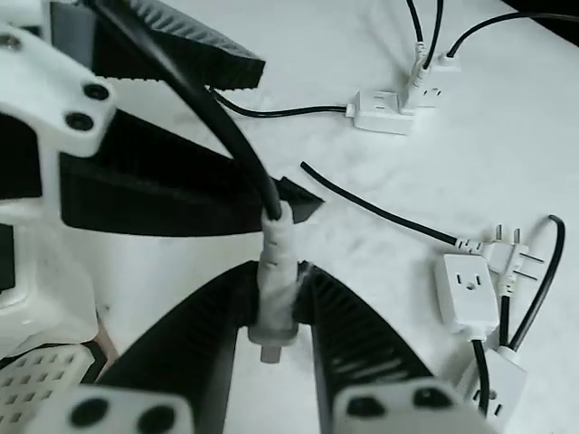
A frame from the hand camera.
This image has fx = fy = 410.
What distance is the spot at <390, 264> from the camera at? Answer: about 28.5cm
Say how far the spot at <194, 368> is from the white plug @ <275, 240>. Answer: about 4.1cm
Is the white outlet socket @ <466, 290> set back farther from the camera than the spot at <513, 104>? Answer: no
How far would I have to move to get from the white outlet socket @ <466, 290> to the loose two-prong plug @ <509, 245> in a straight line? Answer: about 4.7cm
